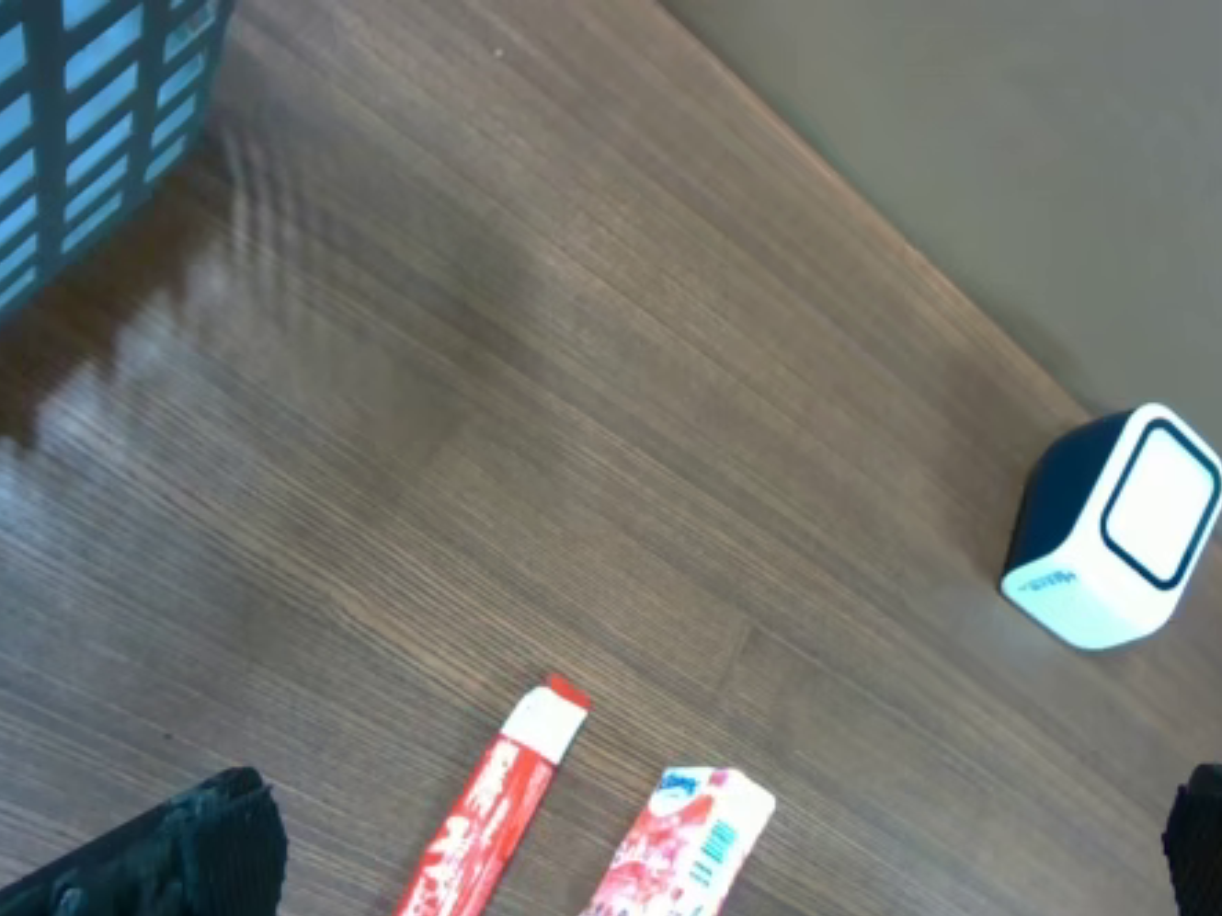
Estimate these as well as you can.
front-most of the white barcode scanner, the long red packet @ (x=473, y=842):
The long red packet
